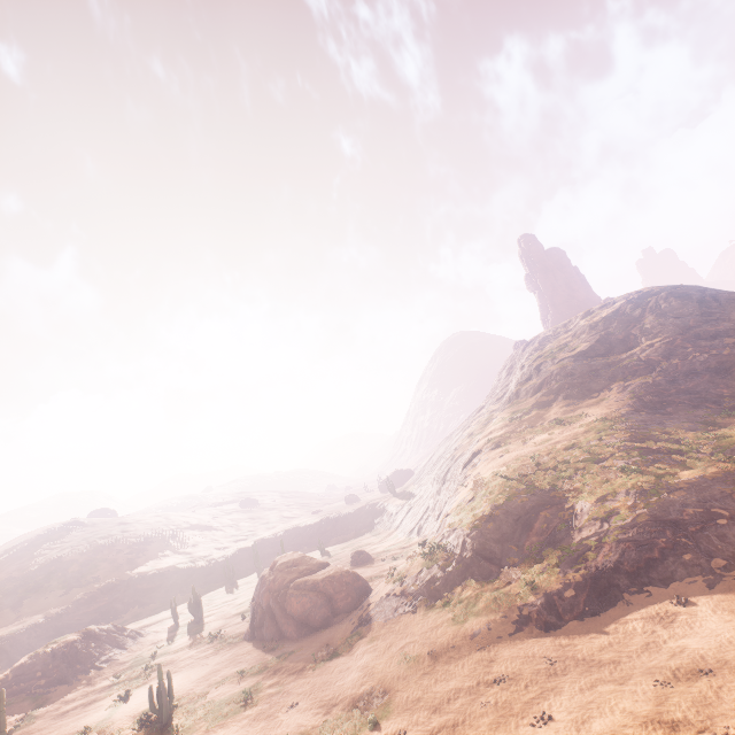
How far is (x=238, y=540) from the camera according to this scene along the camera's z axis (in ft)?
248

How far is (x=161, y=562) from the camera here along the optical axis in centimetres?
6644

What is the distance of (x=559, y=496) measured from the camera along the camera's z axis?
2506 cm

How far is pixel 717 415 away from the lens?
104 ft

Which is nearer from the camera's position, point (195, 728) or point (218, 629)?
point (195, 728)

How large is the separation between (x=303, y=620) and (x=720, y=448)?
31834mm

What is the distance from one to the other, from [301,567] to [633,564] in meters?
23.5

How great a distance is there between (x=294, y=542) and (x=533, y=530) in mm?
58157

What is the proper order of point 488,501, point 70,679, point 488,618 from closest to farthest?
point 488,618
point 488,501
point 70,679

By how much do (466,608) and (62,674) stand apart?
36.8m

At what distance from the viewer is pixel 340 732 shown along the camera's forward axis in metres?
15.1

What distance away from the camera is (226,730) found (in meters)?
17.8

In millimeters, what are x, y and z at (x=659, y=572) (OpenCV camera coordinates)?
(14253, 9997, 17922)

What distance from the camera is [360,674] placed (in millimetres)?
18453

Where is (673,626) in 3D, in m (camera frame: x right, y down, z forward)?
(12.65, 10.70, 15.19)

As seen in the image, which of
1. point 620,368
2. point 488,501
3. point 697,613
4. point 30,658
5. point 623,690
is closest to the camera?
point 623,690

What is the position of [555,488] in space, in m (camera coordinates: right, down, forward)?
(13.30, 8.58, 26.03)

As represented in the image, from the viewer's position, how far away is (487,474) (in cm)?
3288

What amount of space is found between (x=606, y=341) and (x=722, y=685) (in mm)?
47402

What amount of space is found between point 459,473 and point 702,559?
23.2 m

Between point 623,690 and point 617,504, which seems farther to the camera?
point 617,504

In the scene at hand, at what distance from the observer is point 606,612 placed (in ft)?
56.5
